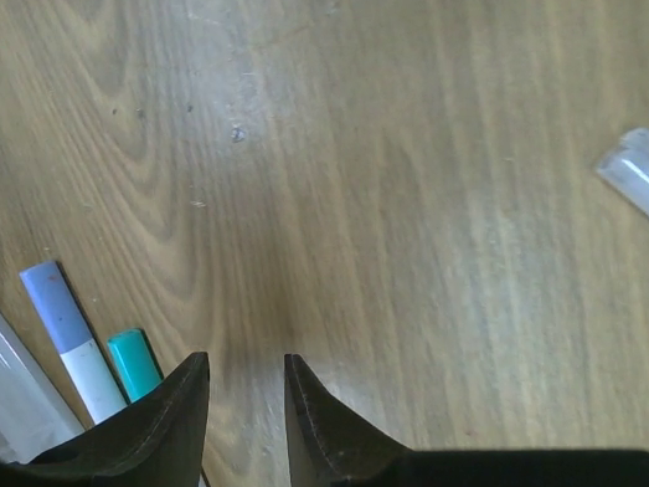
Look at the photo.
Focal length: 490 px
Prompt: From this vantage point, how far off is the blue cap near (46,287)? A rough figure will do. Don't use digits.
Response: sixteen centimetres

Prompt: how long the blue cap near (46,287) in real life
A rough figure will do. Don't use digits.
Response: three centimetres

